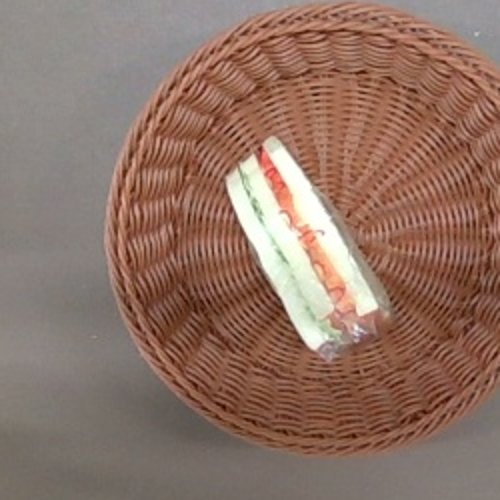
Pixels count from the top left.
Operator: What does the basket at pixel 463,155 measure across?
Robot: Around 29.0 centimetres
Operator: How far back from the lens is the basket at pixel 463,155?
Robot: Around 52.1 centimetres
